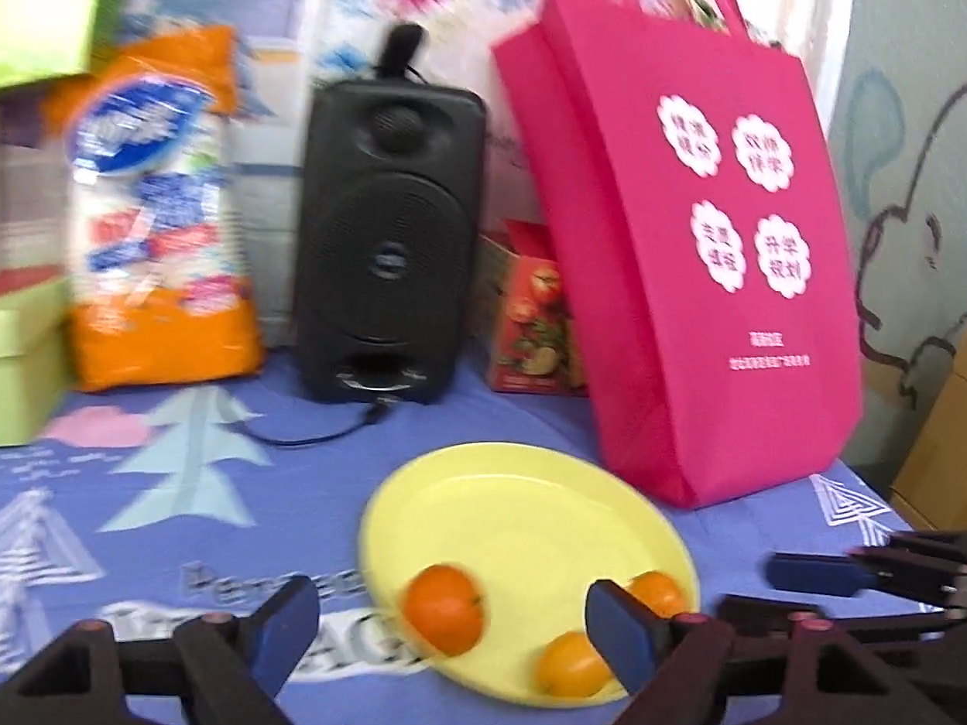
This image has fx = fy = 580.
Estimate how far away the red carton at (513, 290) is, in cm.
47.6
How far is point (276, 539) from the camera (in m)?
0.30
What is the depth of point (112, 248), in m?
0.34
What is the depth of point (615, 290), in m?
0.36
